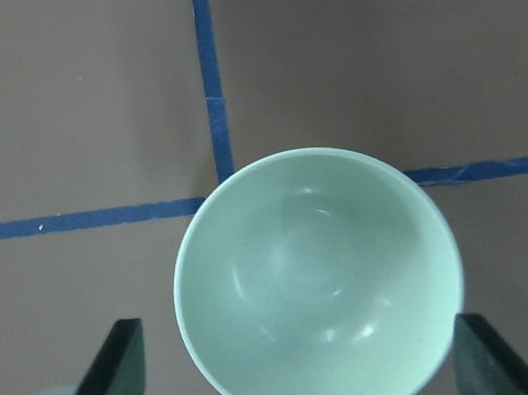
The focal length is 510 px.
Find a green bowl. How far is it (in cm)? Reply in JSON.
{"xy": [320, 269], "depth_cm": 27.8}
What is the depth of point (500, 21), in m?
0.28
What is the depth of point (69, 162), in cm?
28.3
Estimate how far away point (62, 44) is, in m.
0.28
